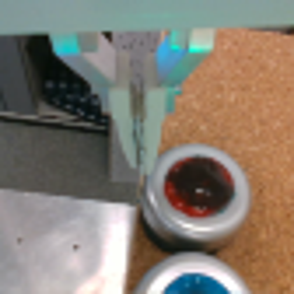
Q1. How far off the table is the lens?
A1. 23.5 cm.

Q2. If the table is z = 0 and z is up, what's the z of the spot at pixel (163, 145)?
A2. 0.0 cm.

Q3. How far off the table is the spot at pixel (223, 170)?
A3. 4.0 cm.

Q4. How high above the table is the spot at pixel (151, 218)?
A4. 2.4 cm.

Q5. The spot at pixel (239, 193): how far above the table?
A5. 3.6 cm.

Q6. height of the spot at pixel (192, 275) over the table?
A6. 4.1 cm.

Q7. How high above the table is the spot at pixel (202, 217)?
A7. 3.7 cm.

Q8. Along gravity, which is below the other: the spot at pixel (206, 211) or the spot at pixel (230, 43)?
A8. The spot at pixel (230, 43).

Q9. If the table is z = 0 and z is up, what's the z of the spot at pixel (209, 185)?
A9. 4.1 cm.

